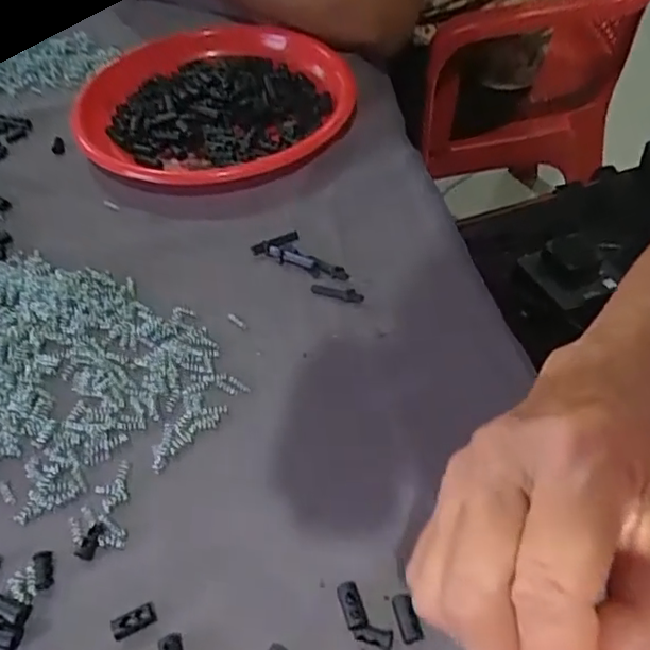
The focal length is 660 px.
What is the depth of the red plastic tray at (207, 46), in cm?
54.5
